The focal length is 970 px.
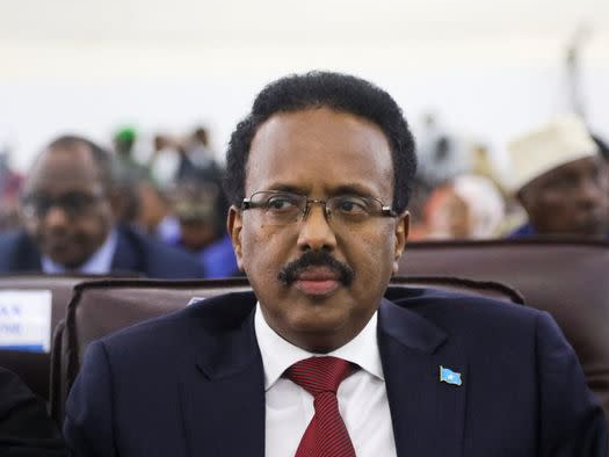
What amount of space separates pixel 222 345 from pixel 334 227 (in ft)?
0.84

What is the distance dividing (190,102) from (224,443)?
748 cm

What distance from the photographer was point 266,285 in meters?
1.35

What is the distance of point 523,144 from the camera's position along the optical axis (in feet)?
9.87

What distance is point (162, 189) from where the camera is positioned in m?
5.67

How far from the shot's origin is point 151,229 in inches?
206

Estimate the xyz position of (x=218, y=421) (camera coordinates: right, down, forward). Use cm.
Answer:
(-12, 27, 133)

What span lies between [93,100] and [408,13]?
2920mm

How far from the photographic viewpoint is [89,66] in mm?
8770

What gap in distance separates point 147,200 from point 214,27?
3.91 meters

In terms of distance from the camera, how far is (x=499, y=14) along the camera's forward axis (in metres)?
8.74

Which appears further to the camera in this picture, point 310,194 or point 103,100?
point 103,100

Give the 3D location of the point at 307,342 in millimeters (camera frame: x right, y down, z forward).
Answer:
(5, 167, 1411)

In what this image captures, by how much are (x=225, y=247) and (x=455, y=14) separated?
557cm

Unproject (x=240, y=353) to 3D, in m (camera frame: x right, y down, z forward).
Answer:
(-0.09, 0.18, 1.41)

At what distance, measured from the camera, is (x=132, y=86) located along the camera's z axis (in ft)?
28.4

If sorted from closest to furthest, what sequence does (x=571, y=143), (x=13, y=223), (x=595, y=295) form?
(x=595, y=295) → (x=571, y=143) → (x=13, y=223)

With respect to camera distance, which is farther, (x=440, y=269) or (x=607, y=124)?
(x=607, y=124)

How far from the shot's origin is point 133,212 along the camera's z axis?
13.4 feet

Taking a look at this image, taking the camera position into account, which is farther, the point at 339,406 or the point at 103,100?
the point at 103,100

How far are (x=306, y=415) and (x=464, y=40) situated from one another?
781 cm

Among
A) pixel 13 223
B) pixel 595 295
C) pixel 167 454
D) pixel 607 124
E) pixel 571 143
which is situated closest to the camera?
pixel 167 454

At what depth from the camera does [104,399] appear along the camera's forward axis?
1329 mm
